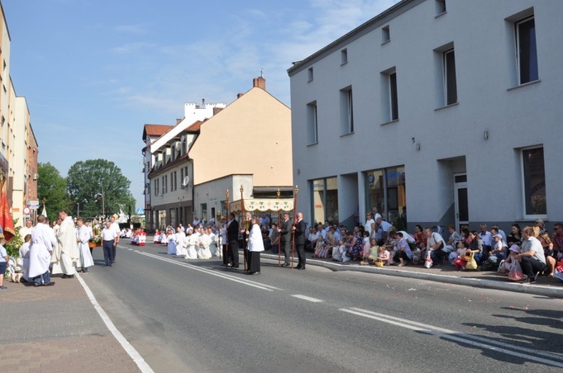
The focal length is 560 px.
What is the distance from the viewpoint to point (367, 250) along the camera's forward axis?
18.2 metres

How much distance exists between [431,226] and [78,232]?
11963mm

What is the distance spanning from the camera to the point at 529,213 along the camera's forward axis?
50.8 ft

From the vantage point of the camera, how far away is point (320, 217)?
26604 millimetres

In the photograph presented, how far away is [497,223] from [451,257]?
1.86m

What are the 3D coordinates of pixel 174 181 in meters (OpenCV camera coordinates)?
(-10.50, -0.53, 54.56)

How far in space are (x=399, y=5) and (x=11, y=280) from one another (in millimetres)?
15724

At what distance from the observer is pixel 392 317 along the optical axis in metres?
8.84

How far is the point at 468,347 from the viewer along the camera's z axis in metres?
6.69

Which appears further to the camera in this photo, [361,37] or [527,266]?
[361,37]

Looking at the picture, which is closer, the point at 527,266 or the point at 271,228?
the point at 527,266

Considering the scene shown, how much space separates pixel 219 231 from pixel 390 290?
14.9 m

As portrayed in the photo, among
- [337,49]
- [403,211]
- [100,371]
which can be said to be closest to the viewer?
[100,371]

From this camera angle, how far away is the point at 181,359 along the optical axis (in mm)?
6808

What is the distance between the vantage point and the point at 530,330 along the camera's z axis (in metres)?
7.59

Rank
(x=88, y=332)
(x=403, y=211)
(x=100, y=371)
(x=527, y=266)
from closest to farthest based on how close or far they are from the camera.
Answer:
(x=100, y=371) → (x=88, y=332) → (x=527, y=266) → (x=403, y=211)

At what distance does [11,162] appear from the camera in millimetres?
34125

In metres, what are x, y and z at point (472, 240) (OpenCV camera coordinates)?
(5.21, 1.48, 15.13)

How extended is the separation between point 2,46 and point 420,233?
1961cm

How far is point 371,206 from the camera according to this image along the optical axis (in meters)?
22.9

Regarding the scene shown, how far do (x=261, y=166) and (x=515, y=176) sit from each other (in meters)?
31.5

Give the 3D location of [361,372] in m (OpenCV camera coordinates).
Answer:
(0.85, 1.97, 5.87)

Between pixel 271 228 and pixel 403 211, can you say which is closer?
pixel 403 211
